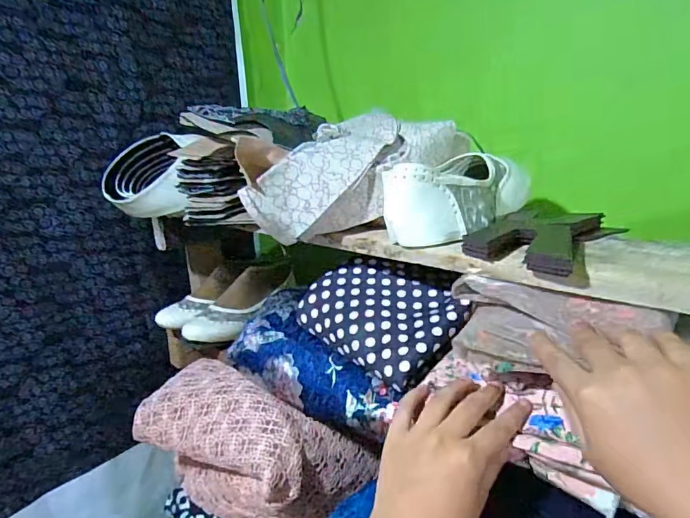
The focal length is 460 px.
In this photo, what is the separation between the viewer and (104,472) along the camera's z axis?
80.7cm

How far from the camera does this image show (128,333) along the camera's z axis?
2.677ft

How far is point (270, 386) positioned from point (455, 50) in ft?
2.516

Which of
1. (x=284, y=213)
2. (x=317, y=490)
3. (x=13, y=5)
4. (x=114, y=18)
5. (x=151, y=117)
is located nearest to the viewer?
(x=284, y=213)

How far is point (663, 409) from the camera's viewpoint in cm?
23.9

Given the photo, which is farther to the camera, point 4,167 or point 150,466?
point 150,466

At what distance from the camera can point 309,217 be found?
1.571ft

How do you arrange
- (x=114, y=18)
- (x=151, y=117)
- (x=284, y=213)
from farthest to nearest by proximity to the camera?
(x=151, y=117) → (x=114, y=18) → (x=284, y=213)

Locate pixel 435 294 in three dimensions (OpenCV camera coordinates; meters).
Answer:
(0.098, 0.038, 0.498)

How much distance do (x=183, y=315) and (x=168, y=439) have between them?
8.43 inches

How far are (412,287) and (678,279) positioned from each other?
0.243 meters

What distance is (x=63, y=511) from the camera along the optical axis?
76.9 cm

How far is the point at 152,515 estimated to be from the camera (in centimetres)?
87.6

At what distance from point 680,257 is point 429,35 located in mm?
694

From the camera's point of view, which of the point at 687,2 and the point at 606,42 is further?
the point at 606,42

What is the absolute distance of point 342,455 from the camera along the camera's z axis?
568mm

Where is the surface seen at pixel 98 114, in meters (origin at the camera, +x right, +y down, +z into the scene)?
(-0.388, -0.227, 0.719)

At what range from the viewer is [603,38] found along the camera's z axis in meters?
0.839

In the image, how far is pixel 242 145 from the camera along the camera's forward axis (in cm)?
44.5

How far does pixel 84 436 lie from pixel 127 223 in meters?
0.369

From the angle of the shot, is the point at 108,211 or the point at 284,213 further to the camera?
the point at 108,211

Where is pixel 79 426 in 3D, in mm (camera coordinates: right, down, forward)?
(-449, 284, 774)

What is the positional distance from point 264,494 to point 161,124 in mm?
625
